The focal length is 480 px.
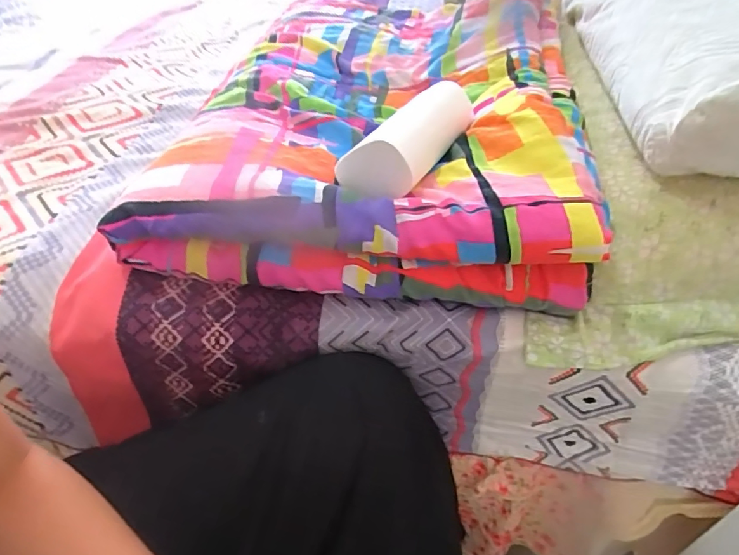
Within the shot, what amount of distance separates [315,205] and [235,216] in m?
0.069

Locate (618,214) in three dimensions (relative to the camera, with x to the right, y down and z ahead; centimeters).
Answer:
(22.0, -5.6, 44.2)

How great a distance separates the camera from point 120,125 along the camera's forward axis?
0.699 metres

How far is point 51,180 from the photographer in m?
0.588

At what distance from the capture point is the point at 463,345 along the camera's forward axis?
425 millimetres

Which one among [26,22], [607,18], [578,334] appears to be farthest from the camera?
[26,22]

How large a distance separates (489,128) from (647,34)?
0.650 ft

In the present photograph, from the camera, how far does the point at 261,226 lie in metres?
0.405

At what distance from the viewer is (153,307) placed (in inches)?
17.35

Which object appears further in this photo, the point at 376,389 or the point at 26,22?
the point at 26,22

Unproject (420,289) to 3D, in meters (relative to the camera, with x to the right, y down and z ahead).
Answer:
(0.044, 0.011, 0.422)

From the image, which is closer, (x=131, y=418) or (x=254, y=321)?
(x=254, y=321)

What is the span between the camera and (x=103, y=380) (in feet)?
1.527

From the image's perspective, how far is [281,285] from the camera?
0.435 m

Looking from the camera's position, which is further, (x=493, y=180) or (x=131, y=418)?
(x=131, y=418)

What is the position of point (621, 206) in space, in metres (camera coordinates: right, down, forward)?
(0.225, -0.063, 0.446)

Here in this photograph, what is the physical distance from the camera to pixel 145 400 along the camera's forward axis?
0.485 metres

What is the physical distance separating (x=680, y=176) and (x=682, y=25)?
6.52 inches

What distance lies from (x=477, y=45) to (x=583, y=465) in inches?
18.83

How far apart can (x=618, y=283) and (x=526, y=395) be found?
0.127m

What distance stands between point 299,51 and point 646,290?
0.503m

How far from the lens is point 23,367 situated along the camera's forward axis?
455 mm

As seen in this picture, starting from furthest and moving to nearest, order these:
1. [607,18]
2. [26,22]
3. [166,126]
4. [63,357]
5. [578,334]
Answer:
[26,22] → [166,126] → [607,18] → [63,357] → [578,334]
